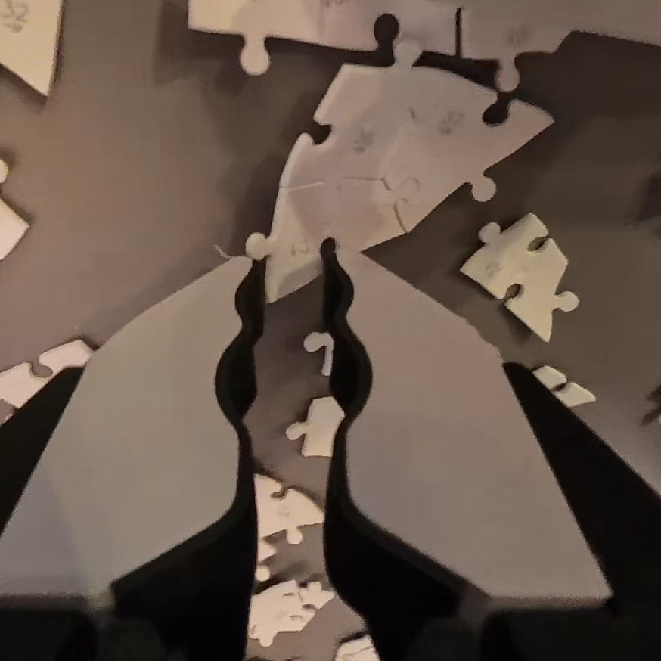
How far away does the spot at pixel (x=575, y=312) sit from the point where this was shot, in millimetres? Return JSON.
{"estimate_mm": 191}
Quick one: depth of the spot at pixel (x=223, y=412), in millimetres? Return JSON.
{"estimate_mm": 84}
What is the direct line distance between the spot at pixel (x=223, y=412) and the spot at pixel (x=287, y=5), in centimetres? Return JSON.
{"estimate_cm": 8.4}
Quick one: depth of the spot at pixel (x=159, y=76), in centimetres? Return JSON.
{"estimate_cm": 12.2}
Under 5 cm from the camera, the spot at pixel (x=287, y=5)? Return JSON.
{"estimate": false}
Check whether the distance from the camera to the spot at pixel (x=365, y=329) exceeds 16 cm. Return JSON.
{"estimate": false}
